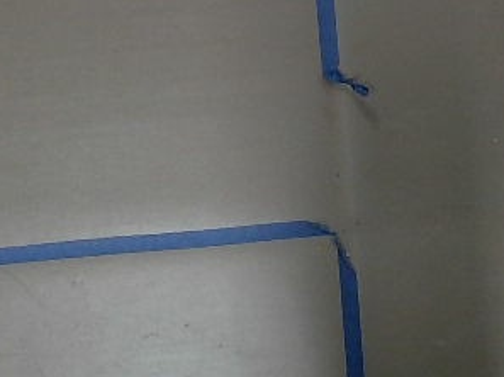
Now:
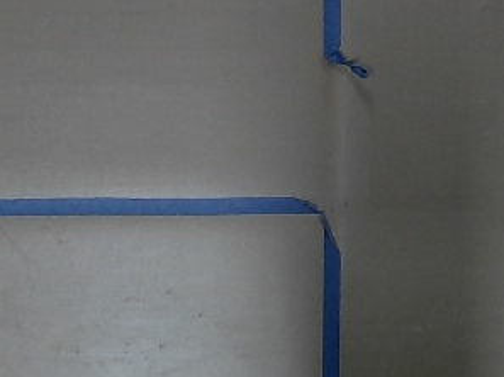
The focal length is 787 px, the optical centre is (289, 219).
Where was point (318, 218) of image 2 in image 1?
[330, 239]
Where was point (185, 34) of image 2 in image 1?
[181, 66]
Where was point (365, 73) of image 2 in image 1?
[366, 90]
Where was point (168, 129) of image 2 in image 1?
[172, 163]
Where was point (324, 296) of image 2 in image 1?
[344, 317]
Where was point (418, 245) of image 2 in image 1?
[434, 258]
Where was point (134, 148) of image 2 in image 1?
[140, 185]
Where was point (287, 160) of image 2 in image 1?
[295, 184]
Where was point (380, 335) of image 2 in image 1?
[404, 352]
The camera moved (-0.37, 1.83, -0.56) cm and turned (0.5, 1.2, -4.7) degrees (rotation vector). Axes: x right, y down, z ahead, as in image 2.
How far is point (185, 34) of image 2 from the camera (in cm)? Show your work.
In image 1: (181, 66)
Lens distortion: small
With the camera's turn undone = (181, 66) rotated by (-0.5, -1.2, 4.7) degrees = (177, 64)
Disparity in y = 64 - 34 = 30 px
Pixels from centre = 64 - 219 = -155 px
Depth = (focal length * move down - pixels from centre * move ahead) / disparity = (787 * 1.83 - (-155) * (-0.56)) / 30 = (1440.21 - 86.8) / 30 = 1353.41 / 30 = 45.1 cm
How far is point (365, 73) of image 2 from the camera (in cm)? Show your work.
In image 1: (366, 90)
Lens distortion: small
With the camera's turn undone = (366, 90) rotated by (-0.5, -1.2, 4.7) degrees = (359, 103)
Disparity in y = 103 - 73 = 30 px
Pixels from centre = 103 - 219 = -116 px
Depth = (focal length * move down - pixels from centre * move ahead) / disparity = (787 * 1.83 - (-116) * (-0.56)) / 30 = (1440.21 - 64.96) / 30 = 1375.25 / 30 = 45.8 cm
